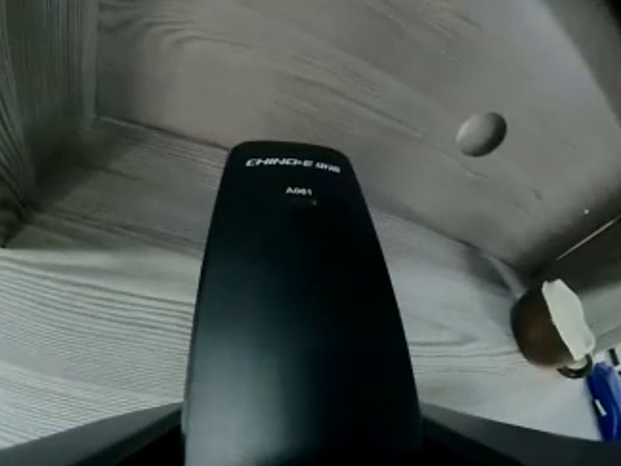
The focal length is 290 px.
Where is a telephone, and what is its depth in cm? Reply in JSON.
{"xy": [302, 323], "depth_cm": 9.6}
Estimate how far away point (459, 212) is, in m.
0.297
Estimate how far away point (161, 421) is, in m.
0.092
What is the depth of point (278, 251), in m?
0.108
